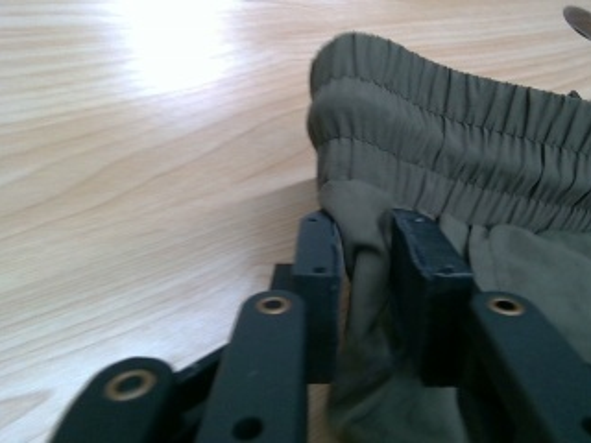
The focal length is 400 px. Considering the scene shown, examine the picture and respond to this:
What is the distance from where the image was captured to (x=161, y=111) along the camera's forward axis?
0.190m

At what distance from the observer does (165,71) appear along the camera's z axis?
0.202 metres

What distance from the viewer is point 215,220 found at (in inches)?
6.63

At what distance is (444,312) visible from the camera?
74 mm

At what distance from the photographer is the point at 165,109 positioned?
0.626ft

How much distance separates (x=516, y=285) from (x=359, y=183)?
75 millimetres

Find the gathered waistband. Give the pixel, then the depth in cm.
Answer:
[475,139], 14.4 cm

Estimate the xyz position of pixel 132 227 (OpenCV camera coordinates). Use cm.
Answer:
(-6.3, 0.3, 16.0)

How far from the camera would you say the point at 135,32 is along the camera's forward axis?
21.1 cm

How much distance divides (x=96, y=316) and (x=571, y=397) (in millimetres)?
140

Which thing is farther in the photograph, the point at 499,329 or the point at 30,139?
the point at 30,139

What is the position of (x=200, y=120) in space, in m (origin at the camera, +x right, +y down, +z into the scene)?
(-0.044, -0.047, 0.192)

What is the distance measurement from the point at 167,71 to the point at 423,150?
0.441ft

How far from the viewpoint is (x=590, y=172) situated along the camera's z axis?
0.153 metres

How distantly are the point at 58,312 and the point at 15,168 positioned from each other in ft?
0.205

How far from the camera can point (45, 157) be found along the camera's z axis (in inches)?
6.62

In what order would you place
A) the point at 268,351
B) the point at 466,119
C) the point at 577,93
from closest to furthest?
the point at 268,351, the point at 466,119, the point at 577,93

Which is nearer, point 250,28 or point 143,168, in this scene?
point 143,168
